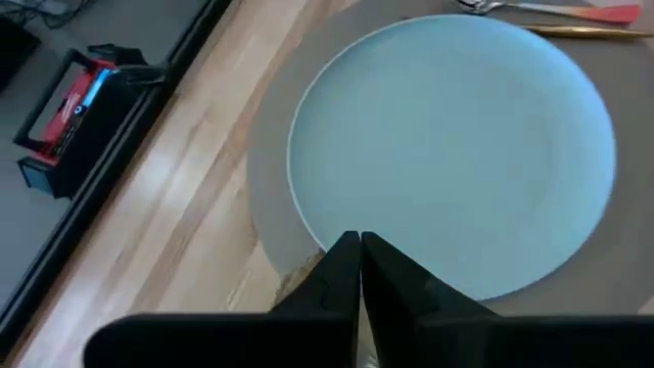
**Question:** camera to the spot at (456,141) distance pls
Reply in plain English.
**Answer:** From where the picture was taken, the spot at (456,141) is about 29.2 cm away.

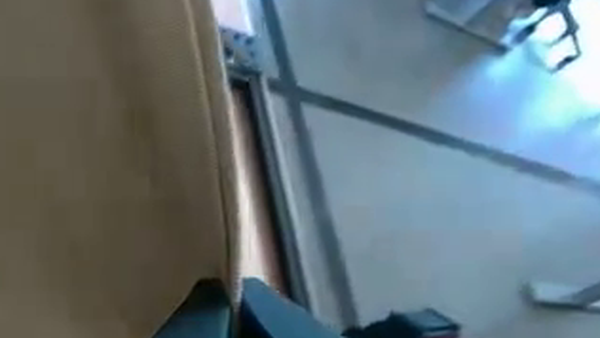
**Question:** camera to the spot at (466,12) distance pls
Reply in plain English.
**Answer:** From where the picture was taken, the spot at (466,12) is about 359.7 cm away.

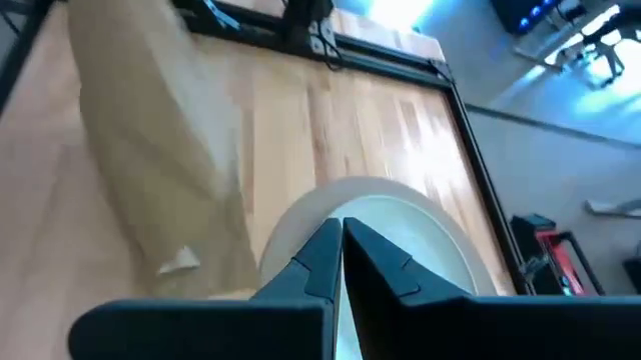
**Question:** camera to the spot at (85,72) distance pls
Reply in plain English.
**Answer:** From where the picture was taken, the spot at (85,72) is about 24.9 cm away.

